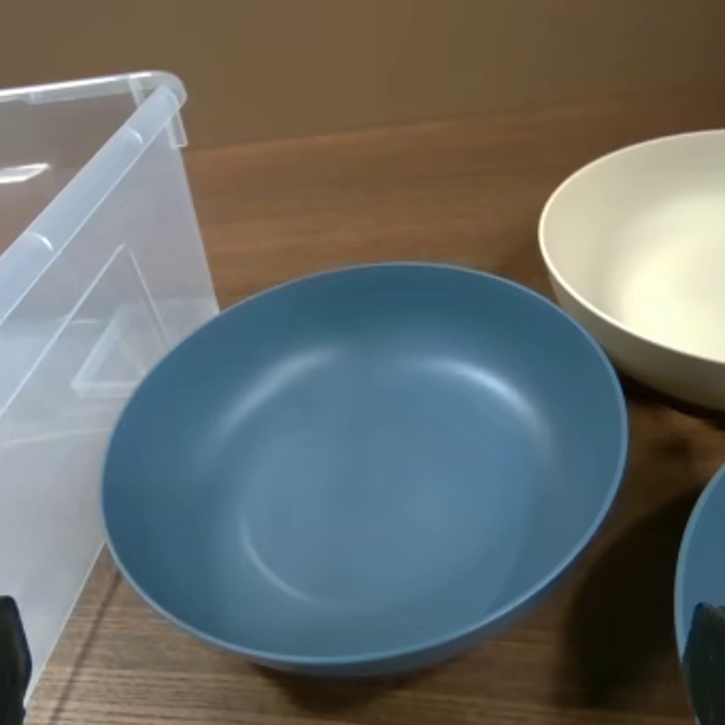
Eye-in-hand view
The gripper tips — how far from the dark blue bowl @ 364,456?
About 21.8 cm.
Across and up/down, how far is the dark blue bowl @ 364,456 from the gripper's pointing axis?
0.6 cm to the left, 9.0 cm down.
